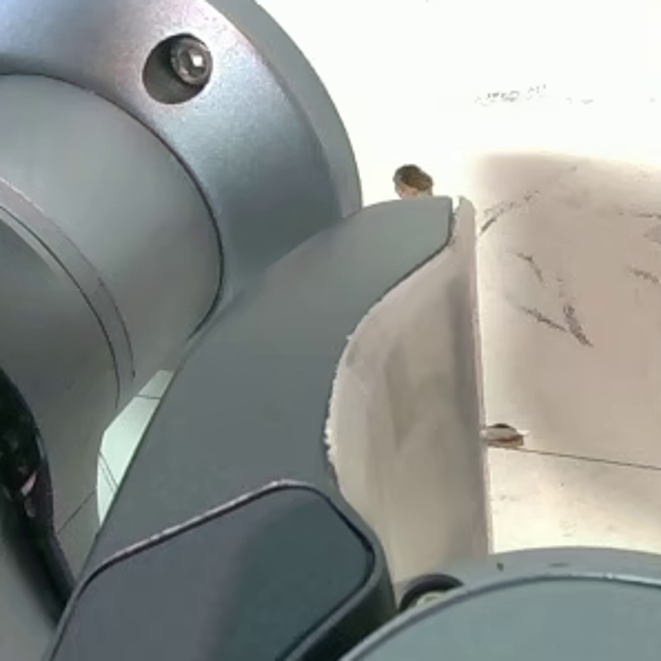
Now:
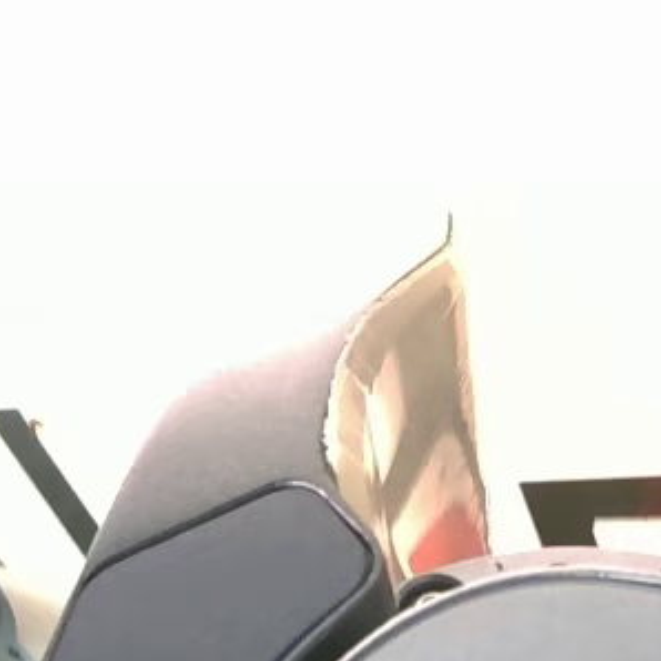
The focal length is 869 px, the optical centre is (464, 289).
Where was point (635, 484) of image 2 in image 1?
out of view
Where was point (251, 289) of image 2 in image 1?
out of view
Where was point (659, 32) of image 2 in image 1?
out of view
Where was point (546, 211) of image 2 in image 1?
out of view
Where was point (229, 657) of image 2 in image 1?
on the gripper
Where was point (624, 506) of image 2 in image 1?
out of view
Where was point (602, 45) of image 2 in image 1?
out of view
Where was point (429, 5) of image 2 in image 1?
out of view
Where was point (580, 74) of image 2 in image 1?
out of view
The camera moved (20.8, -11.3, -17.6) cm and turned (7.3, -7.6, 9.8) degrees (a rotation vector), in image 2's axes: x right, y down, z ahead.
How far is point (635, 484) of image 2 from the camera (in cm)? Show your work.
Same point in image 1: out of view, so can't triangulate
Depth by eye ≈ 23.1 cm
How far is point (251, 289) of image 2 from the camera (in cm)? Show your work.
Same point in image 1: out of view, so can't triangulate
Depth by eye ≈ 23.6 cm
